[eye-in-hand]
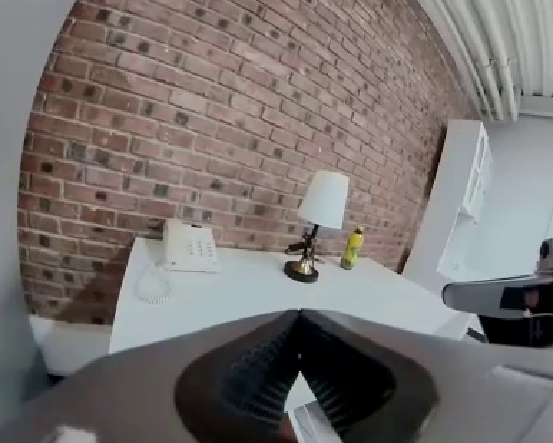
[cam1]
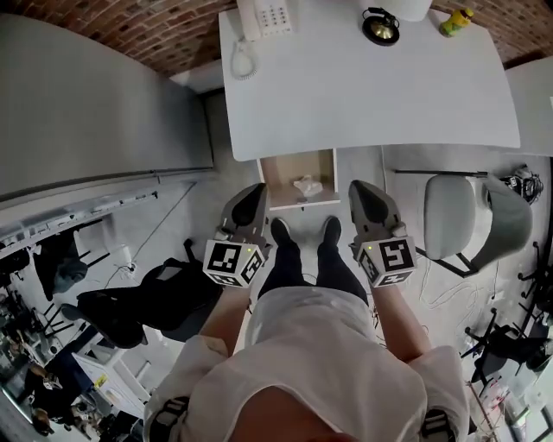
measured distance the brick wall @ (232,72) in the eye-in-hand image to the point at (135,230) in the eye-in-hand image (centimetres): 61.2
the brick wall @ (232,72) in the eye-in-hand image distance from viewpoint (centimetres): 64.0
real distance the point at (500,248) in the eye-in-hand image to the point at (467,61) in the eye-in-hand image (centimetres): 222.8
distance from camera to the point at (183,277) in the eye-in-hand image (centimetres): 55.4
